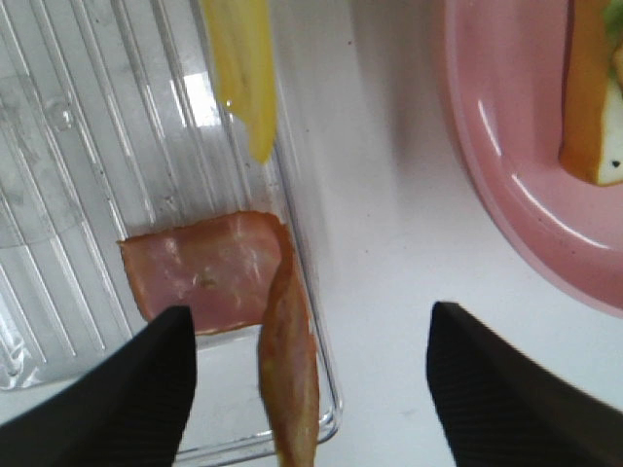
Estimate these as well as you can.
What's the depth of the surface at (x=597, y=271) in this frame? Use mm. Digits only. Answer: 173
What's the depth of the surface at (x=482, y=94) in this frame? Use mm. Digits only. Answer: 156
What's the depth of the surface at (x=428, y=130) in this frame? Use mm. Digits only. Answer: 165
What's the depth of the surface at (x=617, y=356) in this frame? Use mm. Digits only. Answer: 205
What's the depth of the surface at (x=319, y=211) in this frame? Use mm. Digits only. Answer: 171
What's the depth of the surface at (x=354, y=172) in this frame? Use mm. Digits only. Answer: 167
